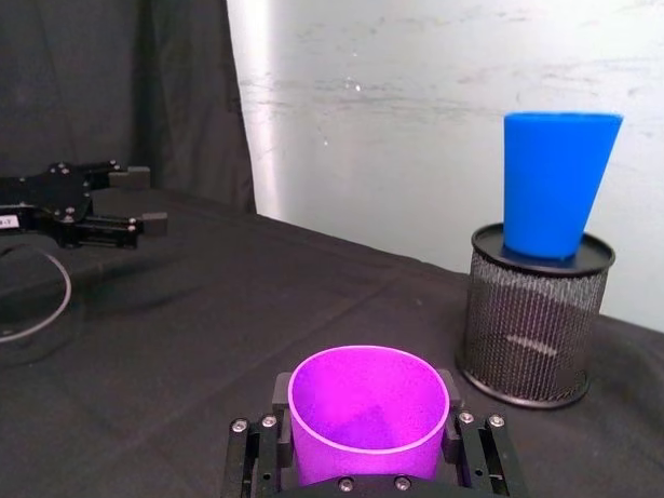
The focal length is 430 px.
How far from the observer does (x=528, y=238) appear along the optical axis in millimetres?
260

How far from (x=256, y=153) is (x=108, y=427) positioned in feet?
2.927

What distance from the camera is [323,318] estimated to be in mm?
379

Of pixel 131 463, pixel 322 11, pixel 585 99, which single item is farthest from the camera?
pixel 322 11

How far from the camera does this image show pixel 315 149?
0.944 meters

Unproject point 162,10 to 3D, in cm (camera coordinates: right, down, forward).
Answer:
(-32.1, -45.3, 79.8)

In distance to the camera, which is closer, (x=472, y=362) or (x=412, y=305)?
(x=472, y=362)

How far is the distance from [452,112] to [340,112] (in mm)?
246

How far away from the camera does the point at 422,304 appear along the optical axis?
1.311 feet

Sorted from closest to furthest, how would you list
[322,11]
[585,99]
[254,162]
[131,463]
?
[131,463]
[585,99]
[322,11]
[254,162]

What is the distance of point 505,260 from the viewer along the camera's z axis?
0.248 m

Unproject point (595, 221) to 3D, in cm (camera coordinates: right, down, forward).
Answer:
(39.2, -4.0, 62.8)

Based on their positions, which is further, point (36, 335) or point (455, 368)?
point (36, 335)

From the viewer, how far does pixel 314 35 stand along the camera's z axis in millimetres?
854

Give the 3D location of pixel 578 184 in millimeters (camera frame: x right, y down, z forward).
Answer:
(137, -36, 235)

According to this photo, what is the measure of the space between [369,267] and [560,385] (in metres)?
0.244

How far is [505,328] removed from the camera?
262mm

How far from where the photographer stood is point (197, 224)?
0.628 meters

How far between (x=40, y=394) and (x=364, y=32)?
29.46 inches

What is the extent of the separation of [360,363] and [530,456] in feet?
0.470

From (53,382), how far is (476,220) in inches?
25.84

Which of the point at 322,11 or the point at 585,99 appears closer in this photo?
the point at 585,99

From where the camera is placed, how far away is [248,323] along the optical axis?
0.370m
